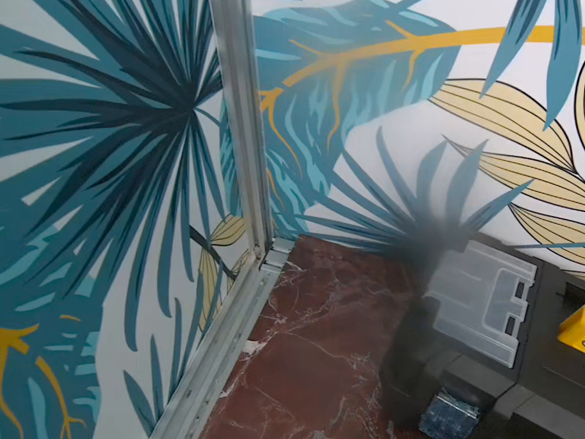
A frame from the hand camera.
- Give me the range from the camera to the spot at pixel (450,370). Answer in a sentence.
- The range from the camera to the spot at pixel (450,370) is 33.3 cm.
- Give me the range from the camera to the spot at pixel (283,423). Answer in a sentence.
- The range from the camera to the spot at pixel (283,423) is 47.4 cm.
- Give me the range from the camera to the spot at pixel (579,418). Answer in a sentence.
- The range from the camera to the spot at pixel (579,418) is 28.6 cm.
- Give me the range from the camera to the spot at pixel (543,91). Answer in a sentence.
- The range from the camera to the spot at pixel (543,91) is 39.5 cm.
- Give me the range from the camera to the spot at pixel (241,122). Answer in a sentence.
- The range from the camera to the spot at pixel (241,122) is 54.1 cm.
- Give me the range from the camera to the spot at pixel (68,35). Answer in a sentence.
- The range from the camera to the spot at pixel (68,35) is 30.8 cm.
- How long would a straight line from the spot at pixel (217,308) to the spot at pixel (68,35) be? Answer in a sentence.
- The estimated distance from the spot at pixel (68,35) to the spot at pixel (217,308) is 41.5 cm.
